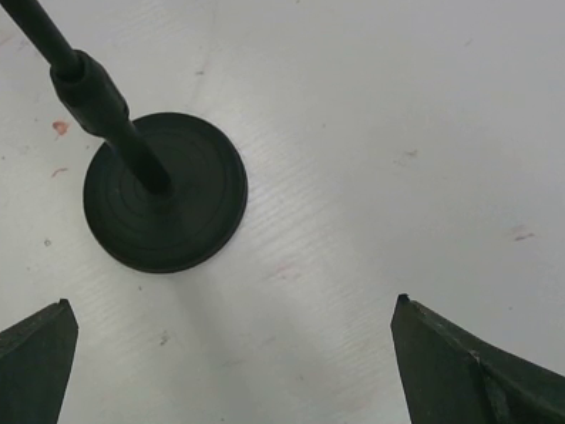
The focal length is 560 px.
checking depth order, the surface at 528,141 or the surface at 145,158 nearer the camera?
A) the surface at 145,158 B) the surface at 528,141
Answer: A)
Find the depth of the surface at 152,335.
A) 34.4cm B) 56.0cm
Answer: A)
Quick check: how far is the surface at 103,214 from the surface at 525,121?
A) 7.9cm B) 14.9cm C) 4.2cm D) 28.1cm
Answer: D)
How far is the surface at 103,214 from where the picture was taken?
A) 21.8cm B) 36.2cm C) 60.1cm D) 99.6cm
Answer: B)
